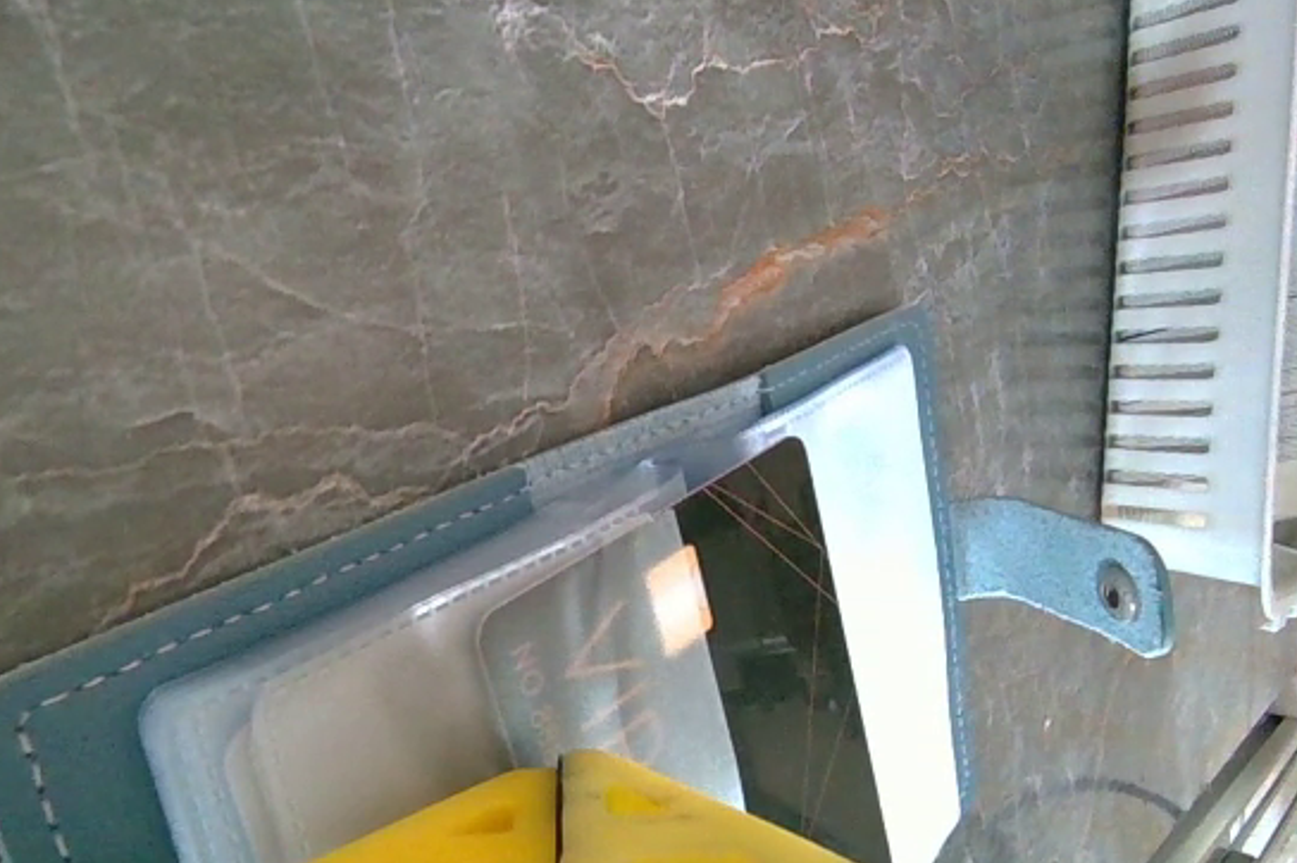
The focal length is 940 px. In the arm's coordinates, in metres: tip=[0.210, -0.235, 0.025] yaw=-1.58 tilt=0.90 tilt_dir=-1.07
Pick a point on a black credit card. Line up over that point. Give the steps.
Black credit card: pixel (790, 649)
Spot straight below the gripper: (464, 763)
Gap right in the picture ≈ 0.055 m
Gap up in the picture ≈ 0.004 m
Picture right, in the arm's axes = (cos(yaw), sin(yaw)) = (cos(-1.58), sin(-1.58)) = (-0.009, -1.000)
Picture up, in the arm's axes = (-sin(yaw), cos(yaw)) = (1.000, -0.009)
Move = gap right × picture right + gap up × picture up = 0.055 × (-0.009, -1.000) + 0.004 × (1.000, -0.009) = (0.004, -0.055) m
Target = tip + move = (0.210, -0.235) + (0.004, -0.055) = (0.214, -0.290) m
Length of the move = √(0.004² + (-0.055)²) = 0.055 m
Lined up to begin with (within 0.02 m)? 0.055 ≥ 0.02, so no
